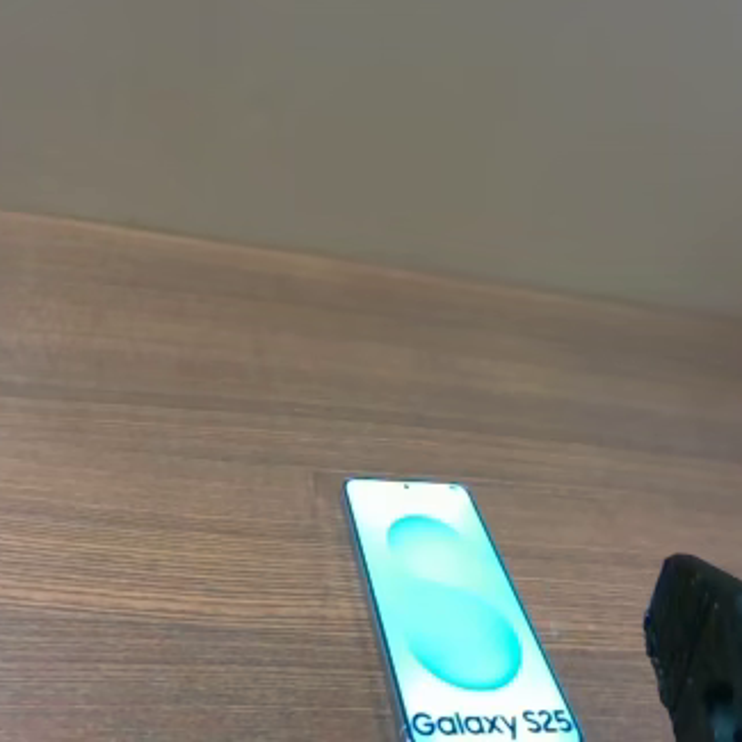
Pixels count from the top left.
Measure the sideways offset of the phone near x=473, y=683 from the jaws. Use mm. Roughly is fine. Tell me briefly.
Probably 71 mm right.

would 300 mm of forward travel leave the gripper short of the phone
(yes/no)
no

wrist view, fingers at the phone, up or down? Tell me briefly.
The answer is down.

